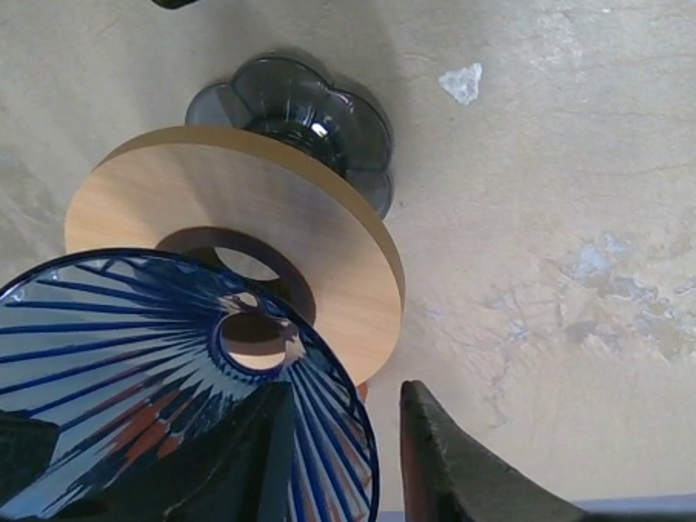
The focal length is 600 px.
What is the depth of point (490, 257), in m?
0.301
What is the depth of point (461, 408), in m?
0.393
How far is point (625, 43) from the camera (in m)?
0.221
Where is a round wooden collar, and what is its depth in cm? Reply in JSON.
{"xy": [185, 177], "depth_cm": 17.7}
